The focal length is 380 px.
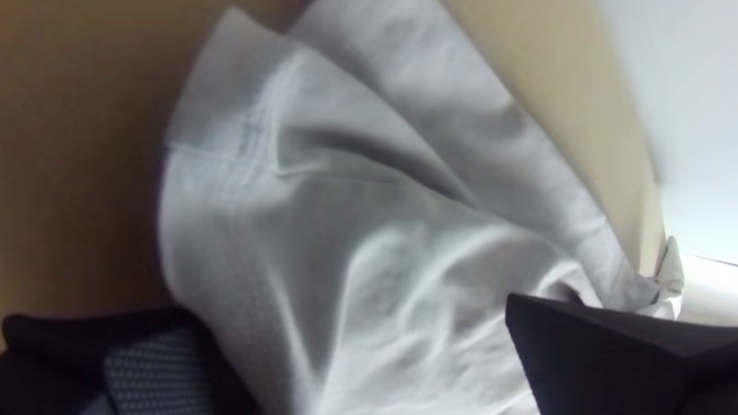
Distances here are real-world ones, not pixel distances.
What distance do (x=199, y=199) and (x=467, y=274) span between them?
103 millimetres

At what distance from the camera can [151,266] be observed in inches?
3.55

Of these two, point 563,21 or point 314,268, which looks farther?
point 563,21

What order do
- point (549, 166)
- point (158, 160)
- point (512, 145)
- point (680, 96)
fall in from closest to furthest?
point (158, 160) < point (512, 145) < point (549, 166) < point (680, 96)

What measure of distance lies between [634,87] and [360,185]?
21.09 inches

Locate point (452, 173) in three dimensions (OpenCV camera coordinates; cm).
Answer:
(3.1, -1.2, 13.7)

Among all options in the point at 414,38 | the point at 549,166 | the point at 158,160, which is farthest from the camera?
the point at 549,166

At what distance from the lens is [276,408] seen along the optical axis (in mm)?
87

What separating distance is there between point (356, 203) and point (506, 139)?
9.5cm

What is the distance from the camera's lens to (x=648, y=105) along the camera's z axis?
45.4 cm

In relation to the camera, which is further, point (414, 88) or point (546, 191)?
point (546, 191)

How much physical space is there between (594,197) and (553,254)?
4.40 inches

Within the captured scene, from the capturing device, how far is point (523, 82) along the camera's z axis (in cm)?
17.1

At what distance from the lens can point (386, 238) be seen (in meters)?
0.11

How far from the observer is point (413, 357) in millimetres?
134

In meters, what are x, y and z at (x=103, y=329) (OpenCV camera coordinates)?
(-0.046, 0.021, 0.051)

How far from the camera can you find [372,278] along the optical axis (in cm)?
11.6

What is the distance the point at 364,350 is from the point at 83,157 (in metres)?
0.10

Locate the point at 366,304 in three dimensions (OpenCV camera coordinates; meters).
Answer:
(-0.001, 0.030, 0.117)

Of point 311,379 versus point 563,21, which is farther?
point 563,21

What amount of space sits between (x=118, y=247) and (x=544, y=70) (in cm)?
20.6

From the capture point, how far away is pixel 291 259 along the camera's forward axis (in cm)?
9.7

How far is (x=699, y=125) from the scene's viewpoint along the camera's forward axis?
0.41 m
